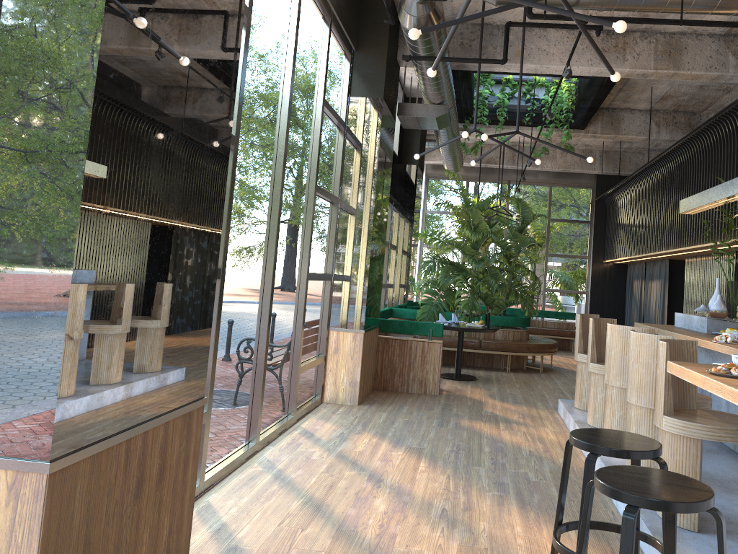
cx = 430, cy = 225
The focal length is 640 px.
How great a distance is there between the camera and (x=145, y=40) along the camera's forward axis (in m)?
2.15

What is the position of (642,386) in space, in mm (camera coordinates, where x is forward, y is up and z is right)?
(4241, -1063, 1410)

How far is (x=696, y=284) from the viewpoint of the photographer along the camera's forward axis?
976 cm

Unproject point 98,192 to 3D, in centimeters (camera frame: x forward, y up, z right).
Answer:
(194, 10, -101)

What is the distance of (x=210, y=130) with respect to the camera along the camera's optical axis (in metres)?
2.69

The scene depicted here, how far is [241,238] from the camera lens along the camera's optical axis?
4305 millimetres

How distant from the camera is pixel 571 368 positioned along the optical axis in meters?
11.1

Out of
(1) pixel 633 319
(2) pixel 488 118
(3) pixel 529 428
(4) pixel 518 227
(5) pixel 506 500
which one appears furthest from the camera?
(1) pixel 633 319

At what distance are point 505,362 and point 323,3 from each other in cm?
671

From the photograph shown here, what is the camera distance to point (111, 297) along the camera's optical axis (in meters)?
2.05

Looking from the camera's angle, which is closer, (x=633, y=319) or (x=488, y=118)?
(x=488, y=118)

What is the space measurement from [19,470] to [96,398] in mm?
276

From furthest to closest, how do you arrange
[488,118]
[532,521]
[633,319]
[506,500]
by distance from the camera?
[633,319] → [488,118] → [506,500] → [532,521]

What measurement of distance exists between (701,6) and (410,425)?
14.1 ft

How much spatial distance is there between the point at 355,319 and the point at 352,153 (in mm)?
1775

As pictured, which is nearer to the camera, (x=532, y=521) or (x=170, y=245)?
(x=170, y=245)

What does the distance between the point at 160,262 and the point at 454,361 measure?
8490 mm

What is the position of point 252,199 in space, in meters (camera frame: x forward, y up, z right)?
(4.46, 0.18, -1.24)

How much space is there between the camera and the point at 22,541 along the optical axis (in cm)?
179

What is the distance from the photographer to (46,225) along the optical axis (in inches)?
73.5

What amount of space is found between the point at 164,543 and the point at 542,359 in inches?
329

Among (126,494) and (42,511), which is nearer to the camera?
(42,511)

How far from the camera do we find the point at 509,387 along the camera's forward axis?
8.63m
